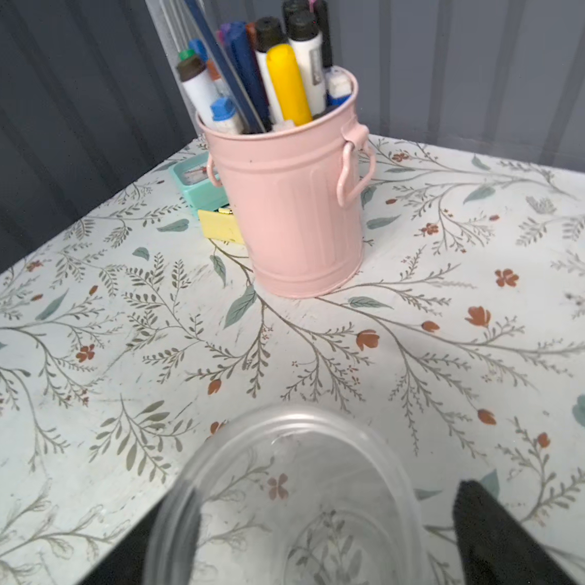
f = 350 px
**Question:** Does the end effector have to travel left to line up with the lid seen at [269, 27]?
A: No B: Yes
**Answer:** B

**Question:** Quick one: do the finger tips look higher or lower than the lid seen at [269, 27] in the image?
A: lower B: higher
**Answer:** A

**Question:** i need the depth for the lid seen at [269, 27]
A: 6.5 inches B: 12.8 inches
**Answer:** A

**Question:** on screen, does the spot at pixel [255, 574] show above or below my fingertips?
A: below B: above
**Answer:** A

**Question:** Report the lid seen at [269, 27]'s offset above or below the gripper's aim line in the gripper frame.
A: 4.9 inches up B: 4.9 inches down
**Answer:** A

